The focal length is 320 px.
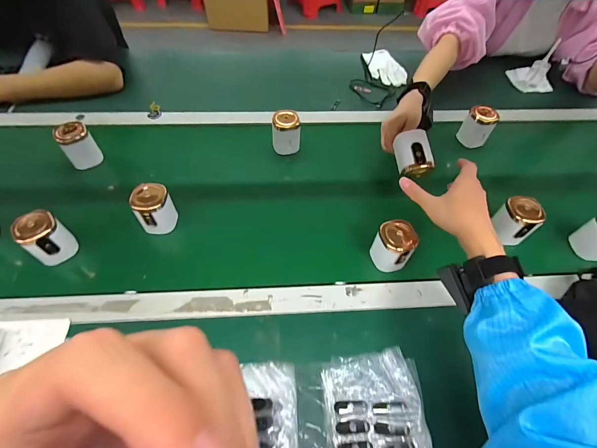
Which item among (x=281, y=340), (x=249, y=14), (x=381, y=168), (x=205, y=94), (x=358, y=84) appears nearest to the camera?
(x=281, y=340)

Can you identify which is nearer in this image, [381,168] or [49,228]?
[49,228]

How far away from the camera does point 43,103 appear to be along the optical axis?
75.2 cm

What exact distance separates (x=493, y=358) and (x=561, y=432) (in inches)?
2.76

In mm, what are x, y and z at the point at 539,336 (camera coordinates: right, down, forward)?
(227, 106, 301)

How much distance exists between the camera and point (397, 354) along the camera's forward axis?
438 millimetres

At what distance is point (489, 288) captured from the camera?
1.179 feet

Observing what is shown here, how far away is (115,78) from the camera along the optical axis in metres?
0.765

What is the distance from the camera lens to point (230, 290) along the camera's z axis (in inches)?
19.69

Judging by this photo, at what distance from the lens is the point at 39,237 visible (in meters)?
0.464

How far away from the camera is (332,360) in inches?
17.25

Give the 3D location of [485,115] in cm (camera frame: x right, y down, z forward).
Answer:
(39.8, -23.0, 67.9)

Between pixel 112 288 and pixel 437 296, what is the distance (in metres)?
0.628

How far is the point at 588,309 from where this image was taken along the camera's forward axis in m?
0.474

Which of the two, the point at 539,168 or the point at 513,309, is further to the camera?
the point at 539,168

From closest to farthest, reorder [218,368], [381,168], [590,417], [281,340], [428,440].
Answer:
1. [218,368]
2. [590,417]
3. [428,440]
4. [281,340]
5. [381,168]

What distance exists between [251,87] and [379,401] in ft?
2.906

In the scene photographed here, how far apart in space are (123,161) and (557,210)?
1.240 m

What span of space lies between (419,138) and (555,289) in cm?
32.9

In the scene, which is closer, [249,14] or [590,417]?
[590,417]

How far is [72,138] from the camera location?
0.600 meters

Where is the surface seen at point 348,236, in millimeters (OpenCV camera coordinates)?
(110, 27, 705)

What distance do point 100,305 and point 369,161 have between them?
55.7 cm
